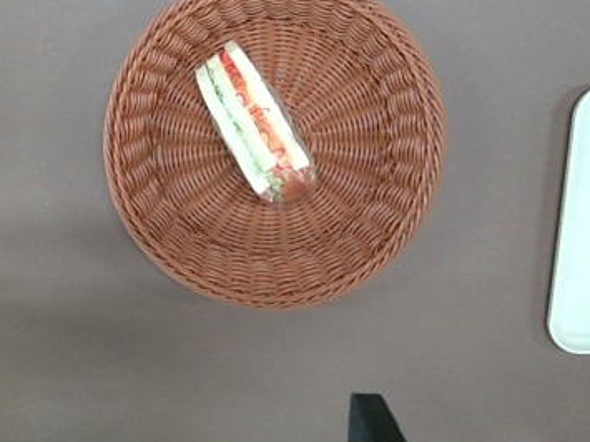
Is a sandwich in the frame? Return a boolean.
true

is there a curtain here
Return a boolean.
false

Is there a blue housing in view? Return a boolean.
false

